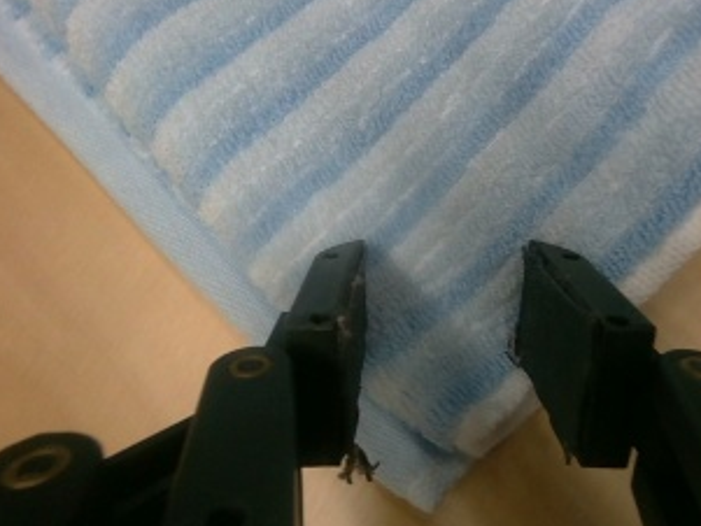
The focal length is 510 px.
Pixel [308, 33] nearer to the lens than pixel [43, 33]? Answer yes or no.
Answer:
yes
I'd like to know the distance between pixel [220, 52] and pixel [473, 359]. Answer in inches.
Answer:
3.7
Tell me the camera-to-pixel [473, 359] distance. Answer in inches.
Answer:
3.7
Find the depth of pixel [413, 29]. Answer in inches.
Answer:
4.7
